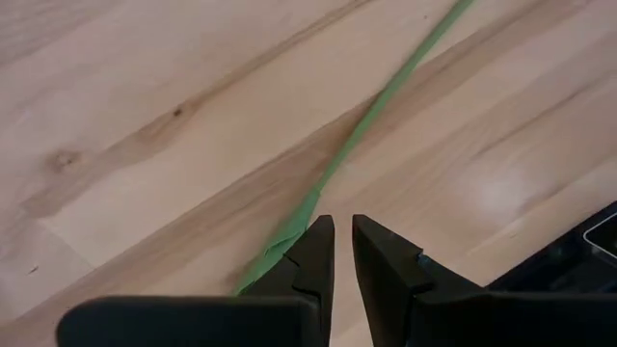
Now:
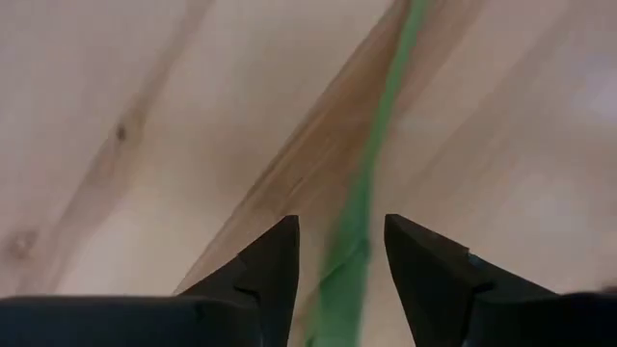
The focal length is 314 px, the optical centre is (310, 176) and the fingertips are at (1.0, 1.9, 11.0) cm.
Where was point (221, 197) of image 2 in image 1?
[222, 173]
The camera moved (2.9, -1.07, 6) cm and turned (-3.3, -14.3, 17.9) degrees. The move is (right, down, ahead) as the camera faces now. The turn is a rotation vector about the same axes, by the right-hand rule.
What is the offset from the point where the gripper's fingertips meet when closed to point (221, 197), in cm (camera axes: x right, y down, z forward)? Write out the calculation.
In image 1: (222, 173)
Lens distortion: small
With the camera's turn undone = (222, 173) rotated by (3.3, 14.3, -17.9) degrees = (302, 170)
Shift in x = 302 − 221 = 81 px
Pixels from centre = 302 − 310 = -8 px
Depth = (focal length × move right − pixels from centre × move ahead) / shift = (314 × 2.9 − (-8) × 6) / 81 = (910.6 − (-48)) / 81 = 958.6 / 81 = 11.8 cm
Right of the camera = (x − centre x) × depth / focal length = (221 − 310) × 11.8 / 314 = -3.3 cm
Down from the camera = (y − centre y) × depth / focal length = (197 − 176) × 11.8 / 314 = 0.8 cm
Offset = (right, down, depth) − fingertips = (-3.3, 0.8, 11.8) − (1.0, 1.9, 11.0) = (-4.3, -1.1, 0.8) cm
Is that point where the fingertips would close? maybe
